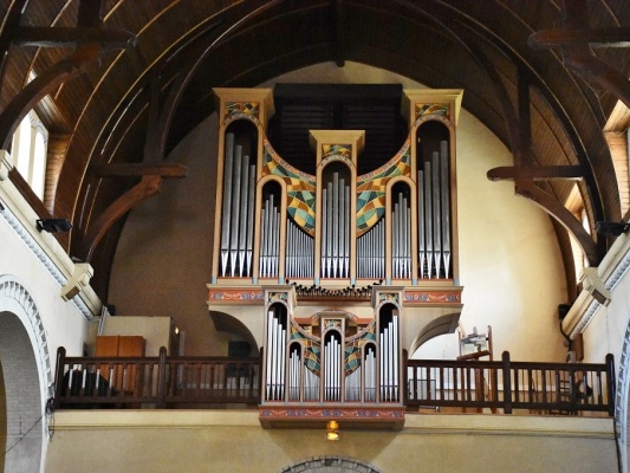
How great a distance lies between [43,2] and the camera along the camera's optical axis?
1801cm

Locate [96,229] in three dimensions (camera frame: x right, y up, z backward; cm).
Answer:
(-363, 11, -2066)

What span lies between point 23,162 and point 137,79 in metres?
3.35

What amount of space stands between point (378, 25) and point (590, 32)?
7852 millimetres

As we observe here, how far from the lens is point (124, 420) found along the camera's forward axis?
1942 cm

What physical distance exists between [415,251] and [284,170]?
9.13 ft

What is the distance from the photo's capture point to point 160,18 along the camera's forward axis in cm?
2117

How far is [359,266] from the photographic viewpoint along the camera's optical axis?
845 inches

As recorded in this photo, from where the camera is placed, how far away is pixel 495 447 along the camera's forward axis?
758 inches

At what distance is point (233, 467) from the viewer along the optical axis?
63.0ft

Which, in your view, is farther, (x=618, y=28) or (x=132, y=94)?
(x=132, y=94)

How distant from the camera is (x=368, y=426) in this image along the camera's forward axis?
19.3m

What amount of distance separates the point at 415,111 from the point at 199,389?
21.7 ft

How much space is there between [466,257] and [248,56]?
574 cm

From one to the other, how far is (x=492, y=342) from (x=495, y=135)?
14.4 feet

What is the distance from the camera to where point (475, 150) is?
24.8m

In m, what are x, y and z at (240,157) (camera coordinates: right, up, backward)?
(-1.33, 1.41, -22.29)

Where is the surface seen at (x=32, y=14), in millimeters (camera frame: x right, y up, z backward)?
(-4053, 3180, -17869)

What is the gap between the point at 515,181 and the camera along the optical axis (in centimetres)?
2068

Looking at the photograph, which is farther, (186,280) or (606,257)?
(186,280)

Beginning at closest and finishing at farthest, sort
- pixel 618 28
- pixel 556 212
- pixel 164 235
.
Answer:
pixel 618 28, pixel 556 212, pixel 164 235

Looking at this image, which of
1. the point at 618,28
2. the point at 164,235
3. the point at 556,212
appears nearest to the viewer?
the point at 618,28

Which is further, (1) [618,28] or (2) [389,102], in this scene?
(2) [389,102]
